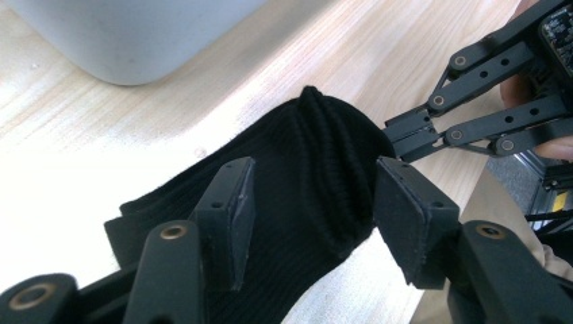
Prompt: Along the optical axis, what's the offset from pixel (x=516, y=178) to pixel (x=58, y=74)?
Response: -967 millimeters, approximately.

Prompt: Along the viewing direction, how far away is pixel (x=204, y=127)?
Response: Estimated at 156 millimeters.

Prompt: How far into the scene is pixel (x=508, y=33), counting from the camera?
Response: 143 millimeters, roughly.

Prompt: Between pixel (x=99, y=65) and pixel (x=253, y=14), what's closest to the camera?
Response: Pixel (x=99, y=65) is nearer the lens.

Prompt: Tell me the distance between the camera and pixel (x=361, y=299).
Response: 161 millimeters or so.

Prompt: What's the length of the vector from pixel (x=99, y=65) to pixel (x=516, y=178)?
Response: It comes to 1375 millimeters.

